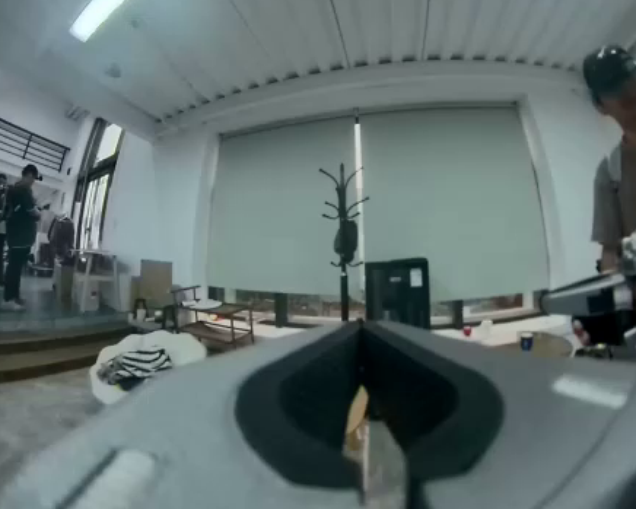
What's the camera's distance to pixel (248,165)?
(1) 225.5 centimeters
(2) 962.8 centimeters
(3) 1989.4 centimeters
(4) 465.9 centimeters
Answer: 1
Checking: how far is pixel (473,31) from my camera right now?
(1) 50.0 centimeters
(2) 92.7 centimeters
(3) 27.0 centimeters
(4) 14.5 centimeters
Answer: 2
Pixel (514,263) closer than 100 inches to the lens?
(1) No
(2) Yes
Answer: 2
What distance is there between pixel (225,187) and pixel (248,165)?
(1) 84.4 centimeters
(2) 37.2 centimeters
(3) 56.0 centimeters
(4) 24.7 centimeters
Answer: 2
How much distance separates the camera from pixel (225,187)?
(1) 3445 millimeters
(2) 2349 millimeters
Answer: 2
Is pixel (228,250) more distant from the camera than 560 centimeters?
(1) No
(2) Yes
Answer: 1
